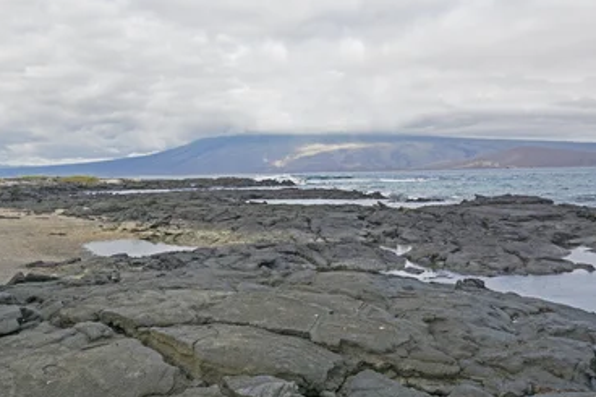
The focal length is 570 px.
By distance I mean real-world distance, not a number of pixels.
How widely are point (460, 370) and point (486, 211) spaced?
149 feet

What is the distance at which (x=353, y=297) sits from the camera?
16575 mm

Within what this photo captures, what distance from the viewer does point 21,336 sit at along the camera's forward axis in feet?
40.3

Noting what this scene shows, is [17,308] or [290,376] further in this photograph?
[17,308]

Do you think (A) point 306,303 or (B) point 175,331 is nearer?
(B) point 175,331

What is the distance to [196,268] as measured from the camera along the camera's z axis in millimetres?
22092

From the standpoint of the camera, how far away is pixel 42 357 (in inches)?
432

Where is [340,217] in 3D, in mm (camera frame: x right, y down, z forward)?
(3343, 1634, 46860)

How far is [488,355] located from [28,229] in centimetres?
3677

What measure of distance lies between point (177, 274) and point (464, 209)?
142ft

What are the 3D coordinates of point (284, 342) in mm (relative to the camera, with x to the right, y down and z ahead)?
(-305, 3075, 12036)

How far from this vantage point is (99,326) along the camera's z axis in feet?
41.2

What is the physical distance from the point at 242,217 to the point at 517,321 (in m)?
32.2

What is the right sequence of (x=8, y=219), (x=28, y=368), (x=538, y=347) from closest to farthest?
(x=28, y=368), (x=538, y=347), (x=8, y=219)

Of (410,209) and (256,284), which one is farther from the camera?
(410,209)

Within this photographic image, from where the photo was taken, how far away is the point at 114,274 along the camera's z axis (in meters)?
21.8

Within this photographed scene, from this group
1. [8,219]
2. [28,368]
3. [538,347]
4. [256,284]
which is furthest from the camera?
[8,219]

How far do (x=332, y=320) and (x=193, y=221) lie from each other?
34.5 meters

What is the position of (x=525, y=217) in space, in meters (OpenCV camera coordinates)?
(18.78, 1.75, 50.58)

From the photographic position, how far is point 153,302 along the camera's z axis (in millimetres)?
14111

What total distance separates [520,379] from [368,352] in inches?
121

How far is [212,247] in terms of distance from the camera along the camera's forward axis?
34.1 meters

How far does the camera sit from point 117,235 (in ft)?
134
